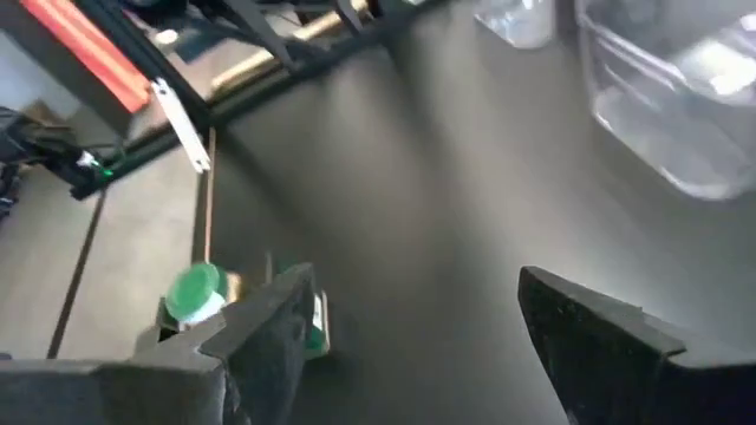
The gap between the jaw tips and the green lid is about two hundred twenty-six millimetres.
